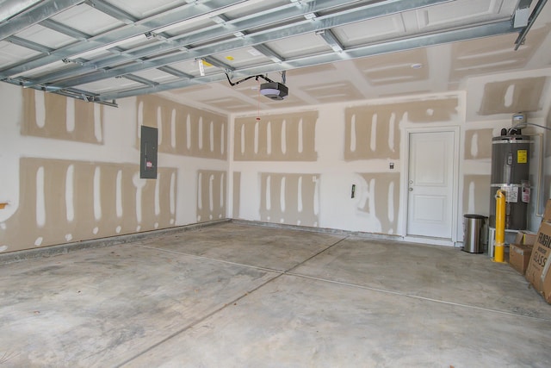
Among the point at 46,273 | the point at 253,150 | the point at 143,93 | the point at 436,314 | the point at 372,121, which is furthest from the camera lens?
the point at 253,150

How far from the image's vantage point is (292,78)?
4.72 metres

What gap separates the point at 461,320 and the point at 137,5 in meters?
3.52

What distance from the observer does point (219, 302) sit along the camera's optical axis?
2.82 meters

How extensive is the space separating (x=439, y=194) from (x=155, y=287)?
493cm

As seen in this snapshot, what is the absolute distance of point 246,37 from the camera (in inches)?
101

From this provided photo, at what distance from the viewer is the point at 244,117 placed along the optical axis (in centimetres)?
746

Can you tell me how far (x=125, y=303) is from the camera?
2.74 metres

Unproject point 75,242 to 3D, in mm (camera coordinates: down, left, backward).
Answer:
(881, 3012, -4613)

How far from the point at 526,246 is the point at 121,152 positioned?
6.12 meters

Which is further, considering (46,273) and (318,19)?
(46,273)

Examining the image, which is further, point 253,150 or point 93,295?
point 253,150

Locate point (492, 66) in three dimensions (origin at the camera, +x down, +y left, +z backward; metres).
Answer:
(-1.55, -2.88, -4.06)

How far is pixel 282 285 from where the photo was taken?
3.28m

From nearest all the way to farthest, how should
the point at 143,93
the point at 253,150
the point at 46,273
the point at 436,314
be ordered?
1. the point at 436,314
2. the point at 46,273
3. the point at 143,93
4. the point at 253,150

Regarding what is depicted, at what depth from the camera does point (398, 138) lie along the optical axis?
584cm

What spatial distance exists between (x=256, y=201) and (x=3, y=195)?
4.63m

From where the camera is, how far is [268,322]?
244 cm

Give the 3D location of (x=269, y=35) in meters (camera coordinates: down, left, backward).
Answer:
(-1.21, 0.05, -2.51)

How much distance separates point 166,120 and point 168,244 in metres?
2.39

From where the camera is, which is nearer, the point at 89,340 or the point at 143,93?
the point at 89,340

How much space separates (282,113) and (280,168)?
1255mm

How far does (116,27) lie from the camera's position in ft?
8.27
